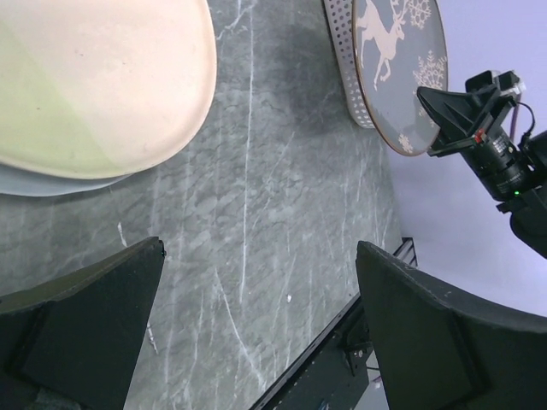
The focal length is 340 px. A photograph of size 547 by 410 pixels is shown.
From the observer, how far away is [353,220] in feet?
1.795

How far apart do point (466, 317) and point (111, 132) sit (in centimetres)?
19.2

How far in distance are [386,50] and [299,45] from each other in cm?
15.6

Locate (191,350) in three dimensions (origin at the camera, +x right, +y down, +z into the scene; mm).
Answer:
(-69, 122, 282)

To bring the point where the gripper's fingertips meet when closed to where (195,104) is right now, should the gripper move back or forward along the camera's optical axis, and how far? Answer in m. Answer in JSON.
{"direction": "forward", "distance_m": 0.089}

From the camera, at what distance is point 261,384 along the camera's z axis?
34.7 cm

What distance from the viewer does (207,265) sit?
0.998 ft

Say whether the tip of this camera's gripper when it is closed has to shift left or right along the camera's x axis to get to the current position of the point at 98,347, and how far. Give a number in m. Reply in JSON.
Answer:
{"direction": "left", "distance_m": 0.044}

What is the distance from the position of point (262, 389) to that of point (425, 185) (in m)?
0.567

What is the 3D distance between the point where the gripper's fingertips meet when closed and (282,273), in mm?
248

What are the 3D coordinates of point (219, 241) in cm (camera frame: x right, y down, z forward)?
(-5.0, 3.2, 31.8)

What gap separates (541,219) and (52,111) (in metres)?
0.497

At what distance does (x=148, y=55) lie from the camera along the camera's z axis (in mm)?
214

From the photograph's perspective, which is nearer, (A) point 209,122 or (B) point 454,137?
(A) point 209,122

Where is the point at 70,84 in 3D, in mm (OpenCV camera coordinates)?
(-106, -65, 174)

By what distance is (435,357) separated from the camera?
76mm

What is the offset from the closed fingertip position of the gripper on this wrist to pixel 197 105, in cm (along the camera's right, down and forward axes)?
(-4.7, -9.1, 9.0)

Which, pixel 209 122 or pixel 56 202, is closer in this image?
pixel 56 202

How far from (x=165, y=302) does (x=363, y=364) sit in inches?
14.62

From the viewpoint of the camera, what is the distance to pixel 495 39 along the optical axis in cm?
59.7

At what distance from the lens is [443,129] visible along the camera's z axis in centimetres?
40.5

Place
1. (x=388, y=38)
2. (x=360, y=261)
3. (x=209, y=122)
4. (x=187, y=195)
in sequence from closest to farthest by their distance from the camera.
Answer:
(x=360, y=261) < (x=187, y=195) < (x=209, y=122) < (x=388, y=38)

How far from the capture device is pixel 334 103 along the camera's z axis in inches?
20.88

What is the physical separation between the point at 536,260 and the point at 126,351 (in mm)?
779

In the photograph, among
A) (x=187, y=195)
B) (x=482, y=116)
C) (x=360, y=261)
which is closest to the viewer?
(x=360, y=261)

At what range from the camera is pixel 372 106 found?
30.8cm

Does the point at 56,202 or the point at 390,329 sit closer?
the point at 390,329
